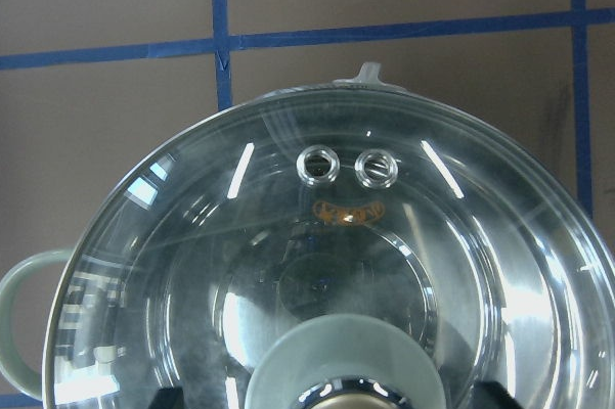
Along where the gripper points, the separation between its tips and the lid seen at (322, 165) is 2.7 inches.
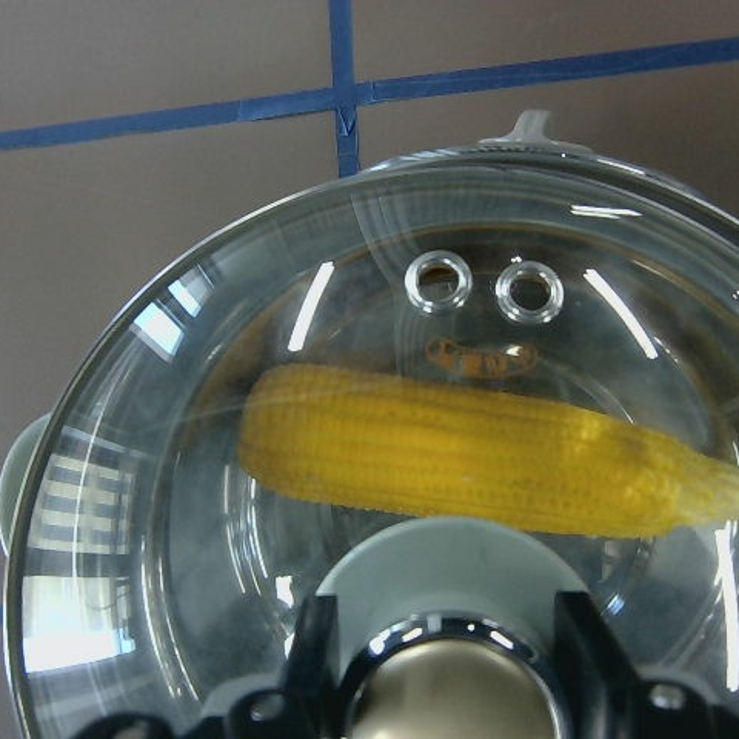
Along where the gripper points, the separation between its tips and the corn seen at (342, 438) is 3.1 inches.
